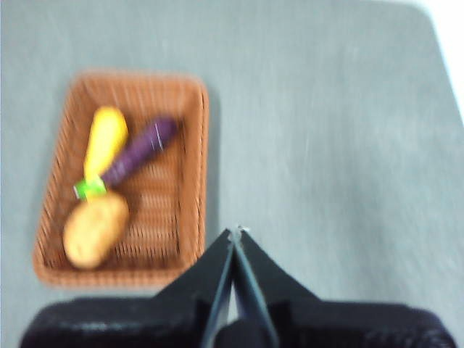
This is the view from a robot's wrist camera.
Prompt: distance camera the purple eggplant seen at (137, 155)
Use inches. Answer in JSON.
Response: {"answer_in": 17.4}

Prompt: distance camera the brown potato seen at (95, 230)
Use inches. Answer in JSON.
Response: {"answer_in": 15.4}

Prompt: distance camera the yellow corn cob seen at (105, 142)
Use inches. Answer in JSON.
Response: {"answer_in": 17.7}

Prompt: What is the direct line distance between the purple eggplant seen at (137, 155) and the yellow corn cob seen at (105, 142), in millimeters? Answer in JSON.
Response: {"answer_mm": 50}

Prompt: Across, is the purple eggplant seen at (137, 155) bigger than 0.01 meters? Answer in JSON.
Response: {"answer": true}

